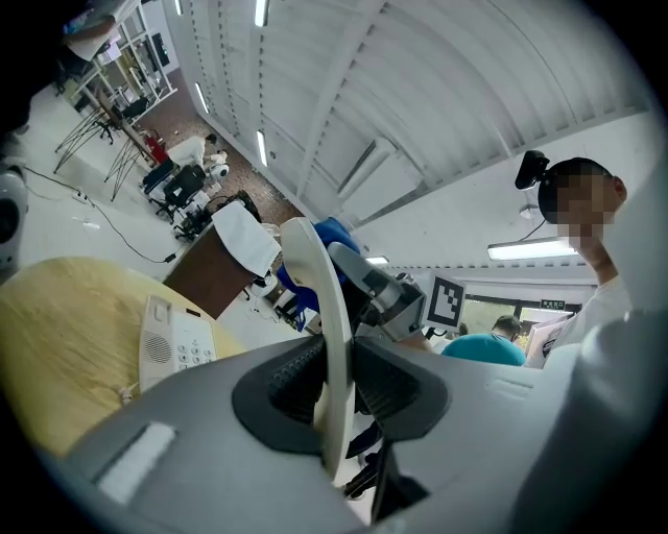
Locate the handset and estimate the distance from the camera (m).
336,355, 0.09 m
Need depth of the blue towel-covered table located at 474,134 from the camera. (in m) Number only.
blue towel-covered table not visible
